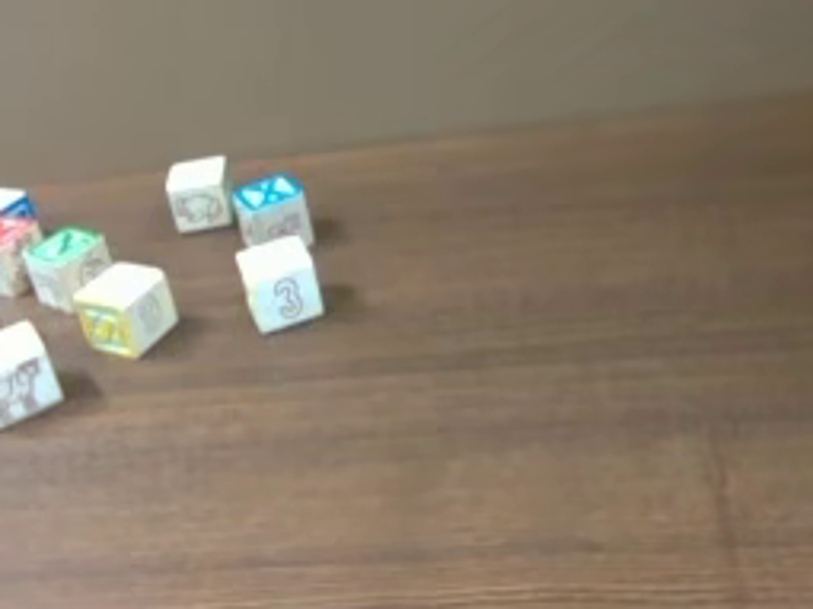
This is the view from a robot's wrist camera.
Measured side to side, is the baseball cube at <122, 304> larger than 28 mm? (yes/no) yes
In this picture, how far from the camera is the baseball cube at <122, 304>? The baseball cube at <122, 304> is at a depth of 459 mm.
